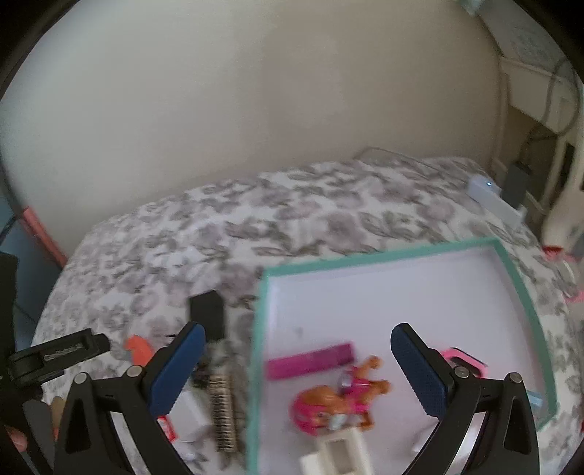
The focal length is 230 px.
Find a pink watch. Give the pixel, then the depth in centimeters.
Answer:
(467,362), 13.5 centimeters

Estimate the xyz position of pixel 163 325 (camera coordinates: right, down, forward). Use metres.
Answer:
(-0.181, 0.093, 0.259)

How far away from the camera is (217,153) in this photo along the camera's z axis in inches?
18.41

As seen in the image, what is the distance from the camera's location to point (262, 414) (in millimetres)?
162

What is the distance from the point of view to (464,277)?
0.208 metres

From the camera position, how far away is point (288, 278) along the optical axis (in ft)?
0.823

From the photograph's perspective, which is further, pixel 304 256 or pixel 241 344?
pixel 304 256

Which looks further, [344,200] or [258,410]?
[344,200]

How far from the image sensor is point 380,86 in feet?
1.085

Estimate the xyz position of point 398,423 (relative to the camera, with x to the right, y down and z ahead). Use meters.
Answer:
(0.088, 0.141, 0.138)

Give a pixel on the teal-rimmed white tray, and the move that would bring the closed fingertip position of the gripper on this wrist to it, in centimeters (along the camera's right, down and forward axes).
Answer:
(402, 252), offset (11.2, -4.2, 9.3)

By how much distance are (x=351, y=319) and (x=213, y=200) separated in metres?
0.371

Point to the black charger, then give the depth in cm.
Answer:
(206, 314), 22.8 cm

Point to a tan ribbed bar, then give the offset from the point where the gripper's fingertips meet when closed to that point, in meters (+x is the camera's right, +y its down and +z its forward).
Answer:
[223,409], offset (-0.069, 0.105, 0.037)

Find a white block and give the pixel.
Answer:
[339,449]

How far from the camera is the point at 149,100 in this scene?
0.359 metres

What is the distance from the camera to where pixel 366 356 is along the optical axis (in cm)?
18.7

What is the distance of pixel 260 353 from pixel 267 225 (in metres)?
0.200

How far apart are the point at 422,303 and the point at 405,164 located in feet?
1.005

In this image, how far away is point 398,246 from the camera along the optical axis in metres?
0.264

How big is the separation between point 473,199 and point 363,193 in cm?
20.1

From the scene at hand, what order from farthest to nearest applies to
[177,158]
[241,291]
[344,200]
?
1. [177,158]
2. [344,200]
3. [241,291]

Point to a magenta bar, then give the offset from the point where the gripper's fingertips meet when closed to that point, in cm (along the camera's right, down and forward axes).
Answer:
(310,362), offset (1.2, 5.7, 5.7)
